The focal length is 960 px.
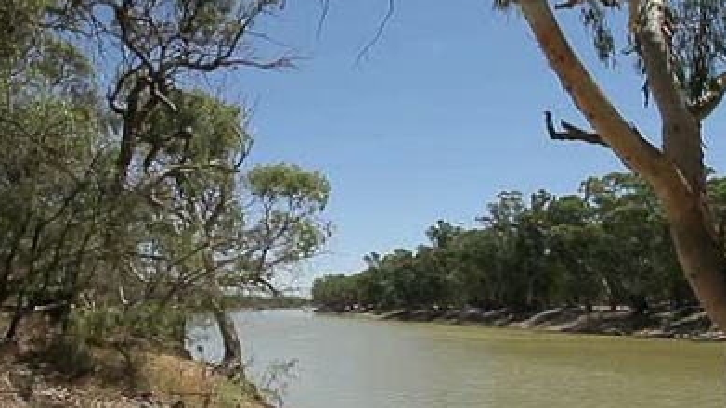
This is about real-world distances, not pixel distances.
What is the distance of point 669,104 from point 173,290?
475cm

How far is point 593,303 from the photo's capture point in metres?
44.2

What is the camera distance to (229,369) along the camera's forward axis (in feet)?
27.5

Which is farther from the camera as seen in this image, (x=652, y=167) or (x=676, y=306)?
(x=676, y=306)

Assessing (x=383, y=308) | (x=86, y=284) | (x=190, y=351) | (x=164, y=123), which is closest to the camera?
(x=86, y=284)

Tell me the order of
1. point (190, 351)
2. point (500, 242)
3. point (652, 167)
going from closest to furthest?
point (652, 167)
point (190, 351)
point (500, 242)

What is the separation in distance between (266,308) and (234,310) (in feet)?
1.50

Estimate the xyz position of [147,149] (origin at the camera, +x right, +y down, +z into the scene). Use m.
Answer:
(-2.45, -0.62, 11.01)

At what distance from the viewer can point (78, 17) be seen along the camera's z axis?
8252 millimetres

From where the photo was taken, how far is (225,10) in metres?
10.1

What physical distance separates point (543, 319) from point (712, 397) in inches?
1224

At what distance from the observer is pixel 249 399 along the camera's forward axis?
749cm

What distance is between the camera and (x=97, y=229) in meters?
7.03

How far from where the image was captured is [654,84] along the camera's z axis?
3.85 metres

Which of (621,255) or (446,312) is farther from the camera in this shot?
(446,312)

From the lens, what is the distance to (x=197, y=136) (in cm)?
1180

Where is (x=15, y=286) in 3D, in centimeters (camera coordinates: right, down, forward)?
(-262, 62, 731)

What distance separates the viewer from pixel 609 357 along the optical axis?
2225 cm

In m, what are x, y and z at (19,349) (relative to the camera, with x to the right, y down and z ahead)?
(-2.33, 0.99, 6.57)

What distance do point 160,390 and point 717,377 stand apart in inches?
476

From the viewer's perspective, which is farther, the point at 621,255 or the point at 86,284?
the point at 621,255

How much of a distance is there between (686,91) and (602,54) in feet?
3.22

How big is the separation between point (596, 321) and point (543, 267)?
16.6 feet
